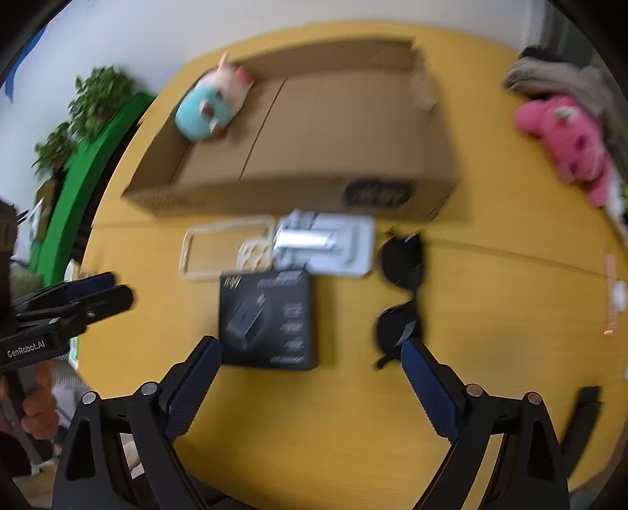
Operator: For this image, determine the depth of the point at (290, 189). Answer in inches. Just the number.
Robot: 9.4
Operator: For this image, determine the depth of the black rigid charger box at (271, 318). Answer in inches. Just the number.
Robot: 9.4
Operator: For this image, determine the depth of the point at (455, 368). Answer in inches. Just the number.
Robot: 8.4
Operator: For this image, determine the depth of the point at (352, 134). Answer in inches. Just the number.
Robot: 12.6
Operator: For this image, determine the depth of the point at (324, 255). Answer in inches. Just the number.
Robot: 10.8
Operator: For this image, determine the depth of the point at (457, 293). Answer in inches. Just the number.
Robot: 9.3
